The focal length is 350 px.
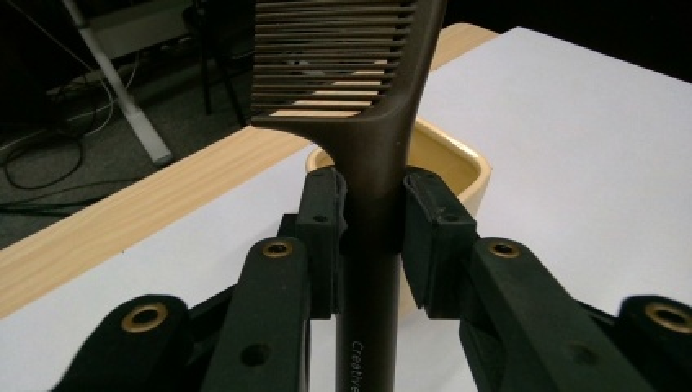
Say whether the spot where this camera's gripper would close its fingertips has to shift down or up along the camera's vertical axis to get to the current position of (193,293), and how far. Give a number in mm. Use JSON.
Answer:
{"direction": "down", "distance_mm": 67}

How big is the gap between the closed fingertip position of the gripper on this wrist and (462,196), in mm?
83

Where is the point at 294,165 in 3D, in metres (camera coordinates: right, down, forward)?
(-0.049, -0.029, 0.351)

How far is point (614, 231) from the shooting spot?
292 mm

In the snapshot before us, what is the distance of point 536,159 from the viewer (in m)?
0.349

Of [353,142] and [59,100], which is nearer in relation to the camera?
[353,142]

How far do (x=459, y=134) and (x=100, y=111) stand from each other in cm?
159.6

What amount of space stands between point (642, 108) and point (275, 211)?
1.391ft

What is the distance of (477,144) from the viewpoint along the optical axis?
1.196 feet

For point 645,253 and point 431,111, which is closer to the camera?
point 645,253

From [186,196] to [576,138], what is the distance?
408mm

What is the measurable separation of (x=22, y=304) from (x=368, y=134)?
13.84 inches

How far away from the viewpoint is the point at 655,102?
405 mm

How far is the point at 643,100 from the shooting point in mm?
407

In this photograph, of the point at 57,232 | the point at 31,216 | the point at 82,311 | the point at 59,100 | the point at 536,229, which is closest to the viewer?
the point at 82,311

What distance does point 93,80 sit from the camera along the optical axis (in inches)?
59.07

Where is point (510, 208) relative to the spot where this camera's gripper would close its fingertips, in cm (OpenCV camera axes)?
(13.5, 0.5, 19.7)

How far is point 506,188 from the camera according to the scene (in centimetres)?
32.5

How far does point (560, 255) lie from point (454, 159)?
0.144m

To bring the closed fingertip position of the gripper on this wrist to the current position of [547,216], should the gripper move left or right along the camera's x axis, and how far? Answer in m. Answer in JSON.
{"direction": "right", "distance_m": 0.164}

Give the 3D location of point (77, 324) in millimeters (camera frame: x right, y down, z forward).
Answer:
(-192, 93, 252)

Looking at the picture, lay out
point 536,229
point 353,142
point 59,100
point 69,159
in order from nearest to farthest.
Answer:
1. point 353,142
2. point 536,229
3. point 69,159
4. point 59,100

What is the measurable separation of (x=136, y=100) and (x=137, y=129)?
10.16 inches

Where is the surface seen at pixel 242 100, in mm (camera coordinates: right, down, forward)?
(-424, -395, 1468)

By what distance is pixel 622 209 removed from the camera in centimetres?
30.6

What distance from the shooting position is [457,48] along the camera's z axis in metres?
0.535
